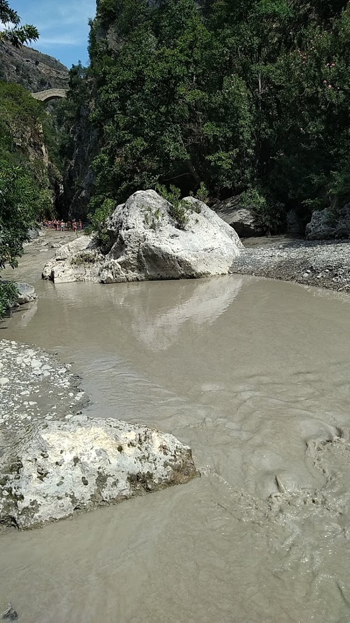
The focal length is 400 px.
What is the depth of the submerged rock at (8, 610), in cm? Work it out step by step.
Opposite edges: (9, 603), (9, 620)
Actual size ~ 10.1 cm
Apparent size = 620 - 603 = 17 px
Distance from the camera = focal length * actual size / apparent size = 400 * 10.1 / 17 = 237.6 cm
